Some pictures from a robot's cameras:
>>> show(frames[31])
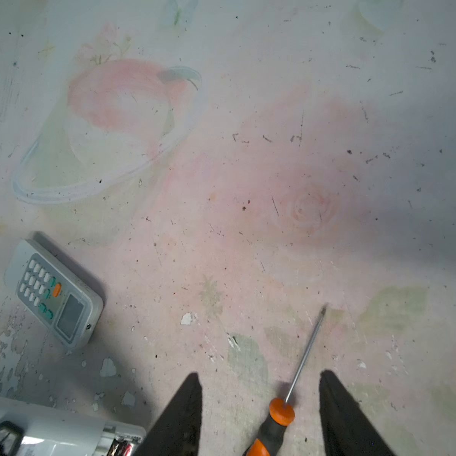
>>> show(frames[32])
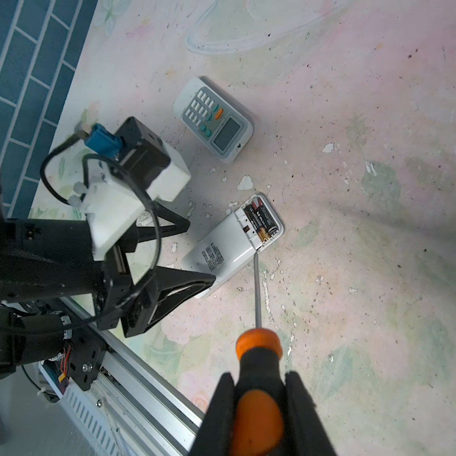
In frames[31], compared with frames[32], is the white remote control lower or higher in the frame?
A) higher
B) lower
B
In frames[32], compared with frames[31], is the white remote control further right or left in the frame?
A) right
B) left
A
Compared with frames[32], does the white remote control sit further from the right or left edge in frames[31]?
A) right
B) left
A
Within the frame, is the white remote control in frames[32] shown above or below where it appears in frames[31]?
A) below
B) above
B
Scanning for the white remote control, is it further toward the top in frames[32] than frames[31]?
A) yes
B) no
A
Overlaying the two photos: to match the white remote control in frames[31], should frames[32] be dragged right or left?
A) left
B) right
A
